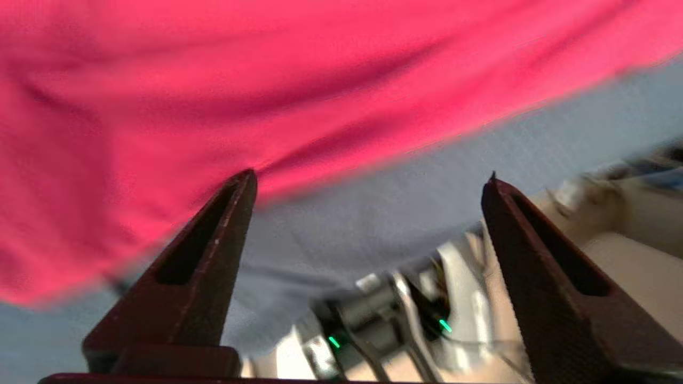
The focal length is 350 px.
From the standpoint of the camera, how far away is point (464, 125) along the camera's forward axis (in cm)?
17.7

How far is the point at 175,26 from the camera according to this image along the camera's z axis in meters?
0.109

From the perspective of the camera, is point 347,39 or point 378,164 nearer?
point 347,39

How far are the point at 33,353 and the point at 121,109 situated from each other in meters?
0.109

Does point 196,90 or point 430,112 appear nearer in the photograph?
point 196,90

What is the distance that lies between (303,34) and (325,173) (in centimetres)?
5.7

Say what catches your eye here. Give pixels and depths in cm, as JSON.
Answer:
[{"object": "red fabric", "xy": [267, 80], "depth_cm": 12.6}]

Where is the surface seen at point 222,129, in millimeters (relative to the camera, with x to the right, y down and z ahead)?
(-44, -25, 127)

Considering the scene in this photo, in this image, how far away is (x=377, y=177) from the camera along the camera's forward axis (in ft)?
0.552

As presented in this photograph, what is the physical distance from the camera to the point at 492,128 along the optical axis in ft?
0.618

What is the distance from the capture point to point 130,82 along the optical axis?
107mm

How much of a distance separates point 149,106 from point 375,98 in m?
0.086

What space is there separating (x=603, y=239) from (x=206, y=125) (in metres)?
1.337

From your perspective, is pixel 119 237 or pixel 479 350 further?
pixel 479 350

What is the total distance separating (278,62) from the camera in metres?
0.124

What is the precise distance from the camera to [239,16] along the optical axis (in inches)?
4.43

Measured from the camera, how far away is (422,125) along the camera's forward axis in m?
0.164

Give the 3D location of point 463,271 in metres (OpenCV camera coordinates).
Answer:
(0.270, 0.165, 0.764)
